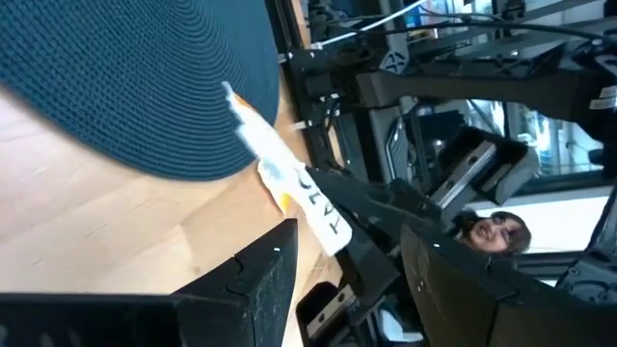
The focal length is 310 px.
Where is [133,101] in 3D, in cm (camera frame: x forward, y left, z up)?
(23.4, 13.4, 5.7)

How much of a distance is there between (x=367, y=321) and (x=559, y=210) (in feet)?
11.767

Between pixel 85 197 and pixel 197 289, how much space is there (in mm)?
181

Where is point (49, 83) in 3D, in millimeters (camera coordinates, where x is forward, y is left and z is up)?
(182, 154, 55)

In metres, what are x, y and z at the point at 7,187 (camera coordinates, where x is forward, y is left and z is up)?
(0.160, 0.157, -0.005)

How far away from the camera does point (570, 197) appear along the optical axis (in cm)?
289.0

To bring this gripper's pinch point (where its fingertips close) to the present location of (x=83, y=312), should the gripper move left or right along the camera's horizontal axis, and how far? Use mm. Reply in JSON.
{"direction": "left", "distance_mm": 35}

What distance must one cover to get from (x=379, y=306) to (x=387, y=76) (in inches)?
13.26

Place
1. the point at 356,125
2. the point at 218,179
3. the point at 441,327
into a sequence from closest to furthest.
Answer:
the point at 441,327
the point at 218,179
the point at 356,125

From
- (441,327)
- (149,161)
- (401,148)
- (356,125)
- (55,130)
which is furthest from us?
(401,148)

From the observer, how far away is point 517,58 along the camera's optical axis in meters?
0.357

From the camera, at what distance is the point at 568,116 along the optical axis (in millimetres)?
330

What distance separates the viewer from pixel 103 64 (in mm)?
216

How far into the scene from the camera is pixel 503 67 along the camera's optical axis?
357 mm

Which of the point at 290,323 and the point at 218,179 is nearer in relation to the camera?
the point at 218,179

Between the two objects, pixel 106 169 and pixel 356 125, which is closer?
pixel 106 169

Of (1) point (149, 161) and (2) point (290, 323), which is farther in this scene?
(2) point (290, 323)

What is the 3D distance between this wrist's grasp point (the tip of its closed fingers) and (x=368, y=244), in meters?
0.070

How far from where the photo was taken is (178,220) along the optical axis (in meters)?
0.259

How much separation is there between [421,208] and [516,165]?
0.056 metres

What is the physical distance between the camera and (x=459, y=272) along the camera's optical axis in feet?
0.217

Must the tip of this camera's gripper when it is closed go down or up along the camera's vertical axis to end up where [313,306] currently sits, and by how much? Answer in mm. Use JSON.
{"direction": "down", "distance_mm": 74}

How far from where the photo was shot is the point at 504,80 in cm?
34.9

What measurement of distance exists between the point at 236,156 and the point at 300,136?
0.633ft

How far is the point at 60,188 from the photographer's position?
0.181m

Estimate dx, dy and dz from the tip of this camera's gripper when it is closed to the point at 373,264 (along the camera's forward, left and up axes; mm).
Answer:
(63, -24, -29)

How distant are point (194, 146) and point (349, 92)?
0.963ft
